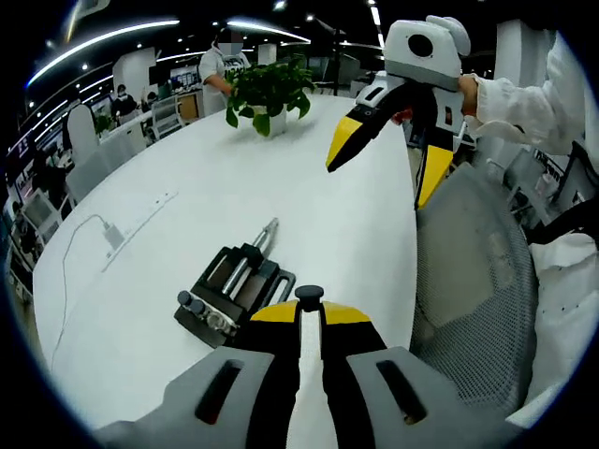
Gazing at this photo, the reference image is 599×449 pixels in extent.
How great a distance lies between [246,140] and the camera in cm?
68.3

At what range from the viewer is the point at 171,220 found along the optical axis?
367 mm

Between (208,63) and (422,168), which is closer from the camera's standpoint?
(422,168)

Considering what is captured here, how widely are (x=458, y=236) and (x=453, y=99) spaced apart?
23.2cm

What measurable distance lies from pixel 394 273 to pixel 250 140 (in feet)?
2.12

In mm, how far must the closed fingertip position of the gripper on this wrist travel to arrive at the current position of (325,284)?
169

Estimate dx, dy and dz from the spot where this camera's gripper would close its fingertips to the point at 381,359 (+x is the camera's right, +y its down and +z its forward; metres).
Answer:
(0.023, -0.009, -0.063)

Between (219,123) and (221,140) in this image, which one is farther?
(219,123)

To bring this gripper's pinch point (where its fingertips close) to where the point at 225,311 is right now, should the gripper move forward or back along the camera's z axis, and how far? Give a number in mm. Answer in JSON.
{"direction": "forward", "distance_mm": 82}

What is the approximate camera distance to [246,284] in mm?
246

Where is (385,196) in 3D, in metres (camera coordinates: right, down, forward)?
(0.184, -0.050, 0.438)

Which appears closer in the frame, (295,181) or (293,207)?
(293,207)

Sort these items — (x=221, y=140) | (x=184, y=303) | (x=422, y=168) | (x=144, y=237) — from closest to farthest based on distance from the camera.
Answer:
(x=422, y=168)
(x=184, y=303)
(x=144, y=237)
(x=221, y=140)

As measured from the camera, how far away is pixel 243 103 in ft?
1.93

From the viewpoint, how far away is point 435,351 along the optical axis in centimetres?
17.9

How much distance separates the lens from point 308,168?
1.708 ft

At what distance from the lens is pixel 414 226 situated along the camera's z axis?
36.7 cm

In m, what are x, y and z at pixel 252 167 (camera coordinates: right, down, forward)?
(-0.152, -0.139, 0.524)

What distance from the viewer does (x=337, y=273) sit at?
0.29 metres

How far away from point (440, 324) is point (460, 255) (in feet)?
0.37

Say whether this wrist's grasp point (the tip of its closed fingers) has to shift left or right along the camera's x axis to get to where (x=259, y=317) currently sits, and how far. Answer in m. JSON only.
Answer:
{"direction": "left", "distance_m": 0.027}

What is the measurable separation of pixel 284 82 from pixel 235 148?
0.931 ft

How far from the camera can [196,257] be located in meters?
0.30

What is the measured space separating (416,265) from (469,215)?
0.13 m

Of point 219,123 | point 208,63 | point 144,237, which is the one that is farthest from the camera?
point 208,63

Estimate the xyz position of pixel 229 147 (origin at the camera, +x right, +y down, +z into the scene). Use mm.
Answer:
(-275, -253, 638)

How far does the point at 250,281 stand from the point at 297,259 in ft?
0.29
